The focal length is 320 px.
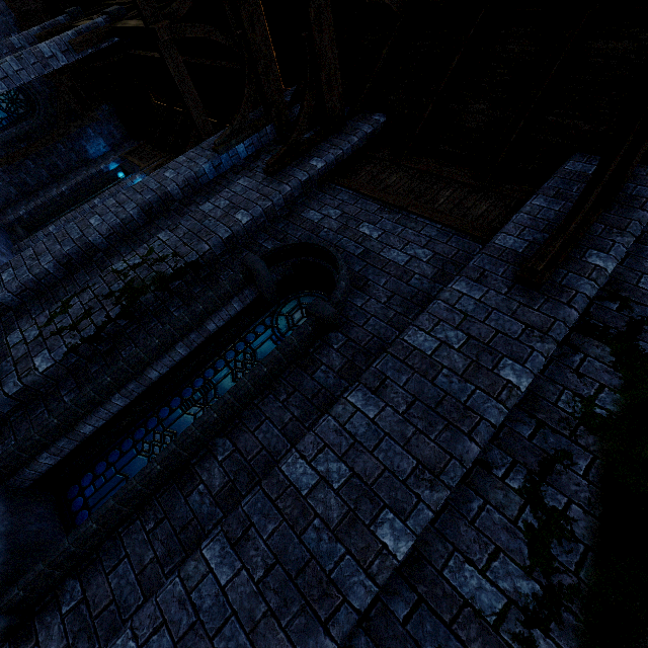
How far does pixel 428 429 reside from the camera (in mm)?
2422

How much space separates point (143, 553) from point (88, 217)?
5327 mm

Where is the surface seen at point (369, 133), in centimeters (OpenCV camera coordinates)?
(74, -314, 532)

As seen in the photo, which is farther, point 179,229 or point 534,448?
point 179,229

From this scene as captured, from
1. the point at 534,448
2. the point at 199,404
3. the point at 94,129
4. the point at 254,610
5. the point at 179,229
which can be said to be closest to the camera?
the point at 254,610

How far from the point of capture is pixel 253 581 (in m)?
2.11

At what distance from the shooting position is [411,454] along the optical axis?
2350 mm

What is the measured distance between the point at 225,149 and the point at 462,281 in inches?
198

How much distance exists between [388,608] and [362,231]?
3775 millimetres

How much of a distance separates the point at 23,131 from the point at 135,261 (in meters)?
15.7

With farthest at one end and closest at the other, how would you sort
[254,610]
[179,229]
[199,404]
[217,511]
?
1. [179,229]
2. [199,404]
3. [217,511]
4. [254,610]

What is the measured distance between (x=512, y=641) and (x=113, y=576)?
9.33 ft

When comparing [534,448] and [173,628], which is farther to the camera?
[534,448]

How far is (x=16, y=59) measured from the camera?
8062 millimetres

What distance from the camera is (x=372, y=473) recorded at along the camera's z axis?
2.33 metres

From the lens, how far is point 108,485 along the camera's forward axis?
11.4 ft

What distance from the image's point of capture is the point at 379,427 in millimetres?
2504

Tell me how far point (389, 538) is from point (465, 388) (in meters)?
1.20

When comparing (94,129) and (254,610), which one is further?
(94,129)

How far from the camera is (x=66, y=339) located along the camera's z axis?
3836mm

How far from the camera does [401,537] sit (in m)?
2.08

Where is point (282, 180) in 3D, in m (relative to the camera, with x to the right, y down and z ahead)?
(-0.62, -2.16, 4.89)

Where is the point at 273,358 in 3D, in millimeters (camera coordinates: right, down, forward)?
(-483, 336, 3121)
